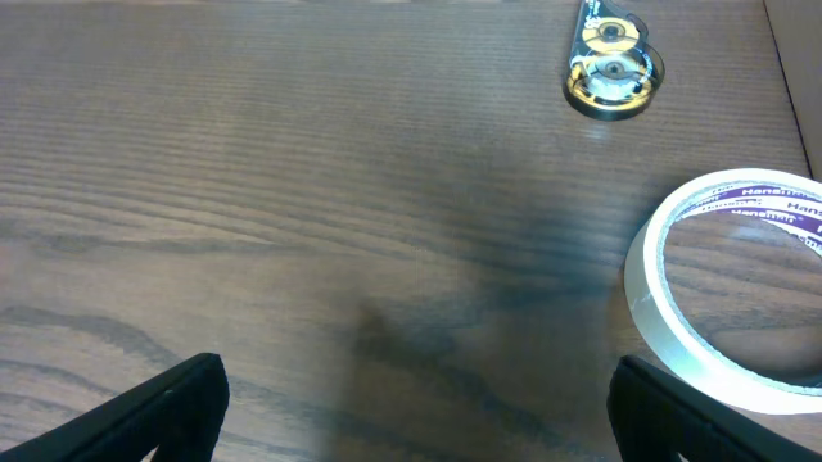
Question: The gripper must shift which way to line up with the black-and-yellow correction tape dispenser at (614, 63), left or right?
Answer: right

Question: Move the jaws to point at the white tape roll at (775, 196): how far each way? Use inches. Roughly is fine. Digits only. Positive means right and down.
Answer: [6, 0]

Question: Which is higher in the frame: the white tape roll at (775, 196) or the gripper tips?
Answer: the white tape roll at (775, 196)

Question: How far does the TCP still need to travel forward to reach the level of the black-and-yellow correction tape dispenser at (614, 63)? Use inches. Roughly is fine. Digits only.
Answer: 6

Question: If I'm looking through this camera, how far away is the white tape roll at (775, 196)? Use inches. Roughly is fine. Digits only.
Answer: 7

